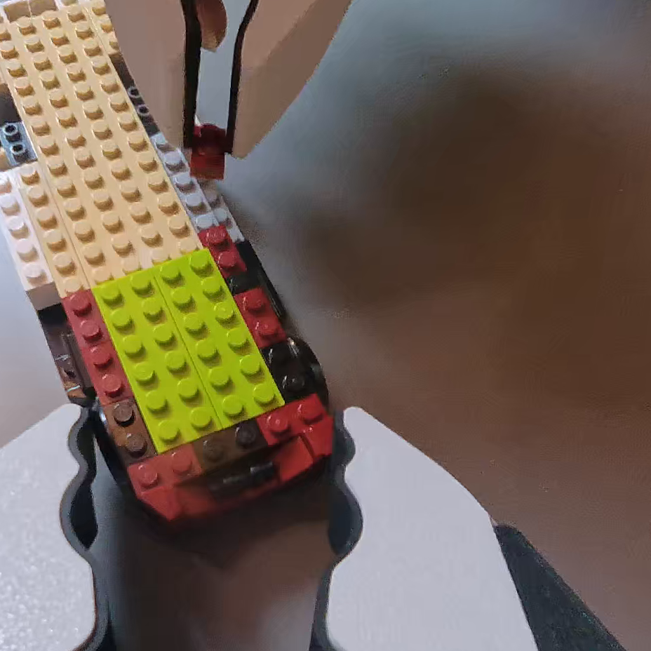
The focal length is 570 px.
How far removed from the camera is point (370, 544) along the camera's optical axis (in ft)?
0.278

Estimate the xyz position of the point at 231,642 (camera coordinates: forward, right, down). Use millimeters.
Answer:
(122, -22, 77)

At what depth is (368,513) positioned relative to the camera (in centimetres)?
9.2

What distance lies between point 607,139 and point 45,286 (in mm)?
193

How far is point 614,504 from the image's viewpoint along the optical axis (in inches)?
6.36

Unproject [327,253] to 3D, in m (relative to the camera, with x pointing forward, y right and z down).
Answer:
(0.188, -0.002, -0.020)

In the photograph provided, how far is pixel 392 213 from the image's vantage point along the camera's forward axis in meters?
0.201

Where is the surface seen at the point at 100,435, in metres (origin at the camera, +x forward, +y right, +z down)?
(0.126, -0.054, 0.026)

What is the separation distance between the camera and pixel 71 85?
17.9cm

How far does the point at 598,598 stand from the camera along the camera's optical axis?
0.482ft

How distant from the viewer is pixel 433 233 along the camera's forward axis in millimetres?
199

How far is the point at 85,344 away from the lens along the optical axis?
133 millimetres

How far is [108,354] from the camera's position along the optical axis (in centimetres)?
13.1
